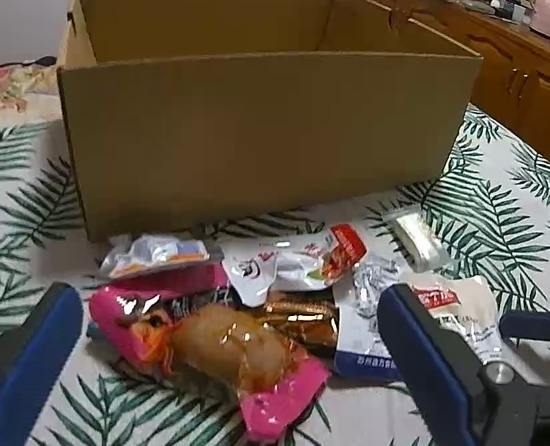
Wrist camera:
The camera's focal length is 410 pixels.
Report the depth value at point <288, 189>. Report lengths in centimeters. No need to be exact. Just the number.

29

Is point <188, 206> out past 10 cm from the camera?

Yes

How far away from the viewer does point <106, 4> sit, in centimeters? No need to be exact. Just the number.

34

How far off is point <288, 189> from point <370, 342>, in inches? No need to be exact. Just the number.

5

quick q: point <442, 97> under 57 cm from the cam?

Yes

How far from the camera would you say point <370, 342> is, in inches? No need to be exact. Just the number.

8

